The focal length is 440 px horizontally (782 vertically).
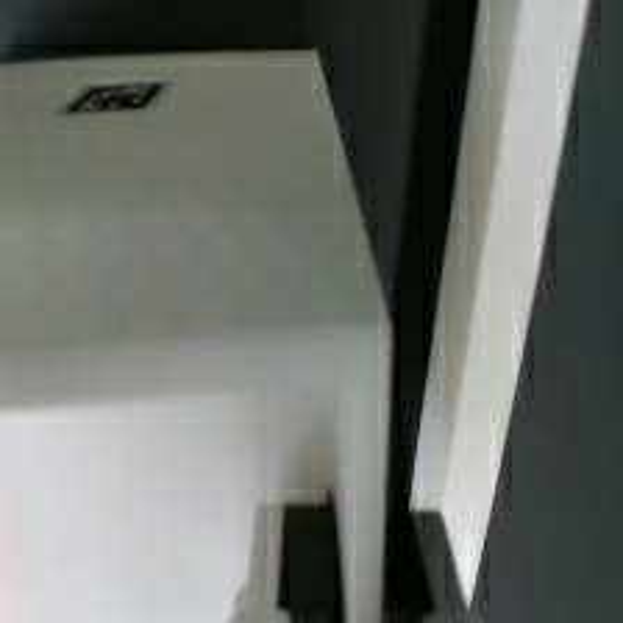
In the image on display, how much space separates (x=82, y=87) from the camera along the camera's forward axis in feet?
0.36

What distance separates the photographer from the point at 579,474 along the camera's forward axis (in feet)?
0.69

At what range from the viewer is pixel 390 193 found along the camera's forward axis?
0.17 m

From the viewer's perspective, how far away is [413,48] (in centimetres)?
15.8

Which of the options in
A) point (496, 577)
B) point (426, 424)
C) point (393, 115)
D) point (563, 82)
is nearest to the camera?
point (563, 82)

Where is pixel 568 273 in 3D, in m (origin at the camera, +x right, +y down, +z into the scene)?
(0.106, -0.008, 0.184)

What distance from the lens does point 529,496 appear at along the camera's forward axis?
212 millimetres

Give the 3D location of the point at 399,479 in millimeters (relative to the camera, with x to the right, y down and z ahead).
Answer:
(39, 45, 204)

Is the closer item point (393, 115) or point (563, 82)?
point (563, 82)

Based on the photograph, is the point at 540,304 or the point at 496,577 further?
the point at 496,577

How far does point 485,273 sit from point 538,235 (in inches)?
0.71

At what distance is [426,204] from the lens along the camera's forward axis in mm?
172

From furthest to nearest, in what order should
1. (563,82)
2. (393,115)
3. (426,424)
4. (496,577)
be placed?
(496,577), (426,424), (393,115), (563,82)

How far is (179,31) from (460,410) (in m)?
0.12

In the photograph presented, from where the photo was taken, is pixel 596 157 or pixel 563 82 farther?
pixel 596 157

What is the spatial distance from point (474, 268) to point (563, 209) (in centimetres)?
5.2

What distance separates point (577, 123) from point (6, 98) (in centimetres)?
18.6

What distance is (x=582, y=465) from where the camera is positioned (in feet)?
0.69

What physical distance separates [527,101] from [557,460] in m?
0.12

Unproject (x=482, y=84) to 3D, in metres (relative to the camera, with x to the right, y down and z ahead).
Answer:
(0.058, -0.043, 0.153)

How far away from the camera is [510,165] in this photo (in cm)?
14.1

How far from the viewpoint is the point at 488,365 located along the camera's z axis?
0.15m

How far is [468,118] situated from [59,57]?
0.474ft
